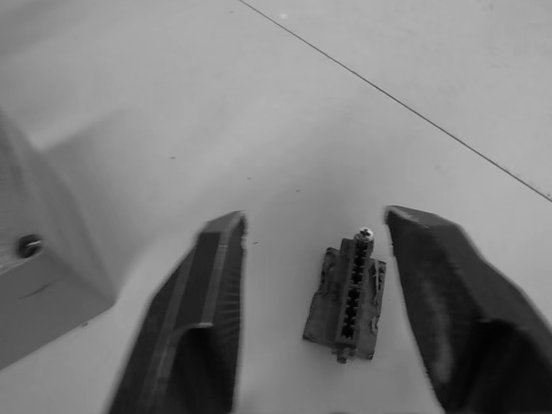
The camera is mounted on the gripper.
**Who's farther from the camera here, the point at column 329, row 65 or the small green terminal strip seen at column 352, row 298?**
point at column 329, row 65

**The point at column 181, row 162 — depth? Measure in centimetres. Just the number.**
18.5

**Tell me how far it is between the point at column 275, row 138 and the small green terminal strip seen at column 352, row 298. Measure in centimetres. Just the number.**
9.7

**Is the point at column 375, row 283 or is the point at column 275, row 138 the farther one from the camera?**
point at column 275, row 138

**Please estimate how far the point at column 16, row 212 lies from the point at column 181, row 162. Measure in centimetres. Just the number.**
8.5

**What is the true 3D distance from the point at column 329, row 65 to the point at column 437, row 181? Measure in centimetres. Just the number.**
10.1

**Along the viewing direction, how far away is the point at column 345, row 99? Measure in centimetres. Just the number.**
21.4

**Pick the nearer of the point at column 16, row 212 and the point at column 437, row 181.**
point at column 16, row 212

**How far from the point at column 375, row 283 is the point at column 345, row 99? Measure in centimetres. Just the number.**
11.6

